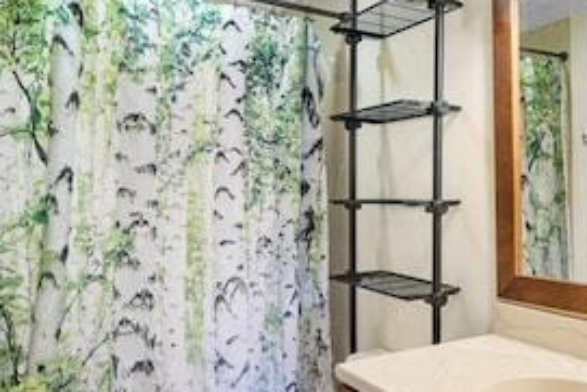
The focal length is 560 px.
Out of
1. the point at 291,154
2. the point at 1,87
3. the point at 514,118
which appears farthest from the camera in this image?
the point at 291,154

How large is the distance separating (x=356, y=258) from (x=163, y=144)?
0.86 meters

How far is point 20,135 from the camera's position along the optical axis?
1.92 meters

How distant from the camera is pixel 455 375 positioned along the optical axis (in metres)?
1.25

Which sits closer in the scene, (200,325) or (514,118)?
(514,118)

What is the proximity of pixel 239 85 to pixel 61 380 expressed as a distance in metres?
1.16

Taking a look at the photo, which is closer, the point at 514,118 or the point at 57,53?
the point at 514,118

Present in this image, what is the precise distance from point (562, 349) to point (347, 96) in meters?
1.43

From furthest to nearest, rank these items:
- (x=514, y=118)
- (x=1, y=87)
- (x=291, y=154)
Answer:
(x=291, y=154) → (x=1, y=87) → (x=514, y=118)

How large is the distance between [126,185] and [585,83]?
1516 mm

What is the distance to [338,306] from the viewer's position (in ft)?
8.24

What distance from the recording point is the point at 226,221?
220 centimetres

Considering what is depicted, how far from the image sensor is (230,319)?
2190mm

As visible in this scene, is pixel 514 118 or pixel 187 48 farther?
pixel 187 48

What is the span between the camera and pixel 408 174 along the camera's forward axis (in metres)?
1.98

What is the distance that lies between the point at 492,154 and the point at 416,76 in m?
0.50

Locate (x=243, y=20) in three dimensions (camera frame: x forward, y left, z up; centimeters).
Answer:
(221, 16, 66)

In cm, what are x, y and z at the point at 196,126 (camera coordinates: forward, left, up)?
(215, 33, 25)

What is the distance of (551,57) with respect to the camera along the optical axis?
1436mm

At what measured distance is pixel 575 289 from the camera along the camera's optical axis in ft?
4.36

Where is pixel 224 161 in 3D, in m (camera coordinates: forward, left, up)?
(2.19, 0.23, 0.13)

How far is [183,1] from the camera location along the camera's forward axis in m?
2.14

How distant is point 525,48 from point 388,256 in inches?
36.8
